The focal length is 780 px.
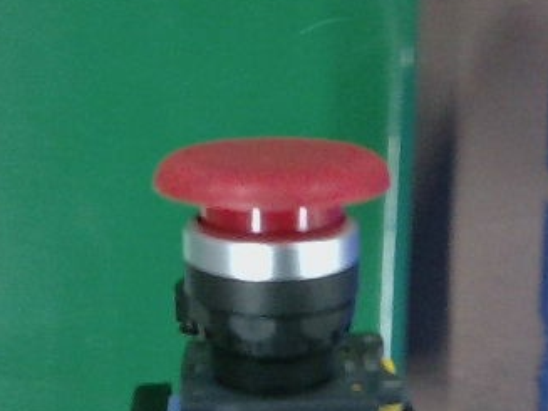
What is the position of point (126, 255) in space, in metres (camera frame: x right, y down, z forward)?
(-0.048, 0.016, 0.252)

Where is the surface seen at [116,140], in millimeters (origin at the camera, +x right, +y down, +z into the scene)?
(-50, -21, 245)

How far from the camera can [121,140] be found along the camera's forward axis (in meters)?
0.246

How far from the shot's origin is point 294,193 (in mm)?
129

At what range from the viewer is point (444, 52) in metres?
0.326

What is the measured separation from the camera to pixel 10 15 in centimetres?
23.2

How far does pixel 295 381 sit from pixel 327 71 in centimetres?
13.7

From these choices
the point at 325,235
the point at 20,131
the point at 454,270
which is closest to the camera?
the point at 325,235

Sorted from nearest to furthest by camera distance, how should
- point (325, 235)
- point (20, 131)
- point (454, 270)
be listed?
point (325, 235), point (20, 131), point (454, 270)

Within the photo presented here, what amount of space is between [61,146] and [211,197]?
12.7 cm

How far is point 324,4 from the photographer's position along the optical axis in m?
0.246

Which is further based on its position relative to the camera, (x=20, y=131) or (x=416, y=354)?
(x=416, y=354)

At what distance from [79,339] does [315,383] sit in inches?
5.42

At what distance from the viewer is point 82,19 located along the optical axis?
23.6 cm

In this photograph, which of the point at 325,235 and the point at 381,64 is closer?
the point at 325,235

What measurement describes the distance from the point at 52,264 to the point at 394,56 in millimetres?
129

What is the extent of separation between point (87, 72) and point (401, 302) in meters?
0.128

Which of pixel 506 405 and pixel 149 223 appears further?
pixel 506 405

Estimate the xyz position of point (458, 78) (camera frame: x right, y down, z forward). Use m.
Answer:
(0.076, -0.053, 0.329)

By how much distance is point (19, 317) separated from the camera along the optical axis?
0.821 feet

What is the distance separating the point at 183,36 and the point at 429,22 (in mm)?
125

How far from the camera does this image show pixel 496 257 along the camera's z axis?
0.345m

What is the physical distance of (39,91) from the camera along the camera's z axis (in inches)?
9.40
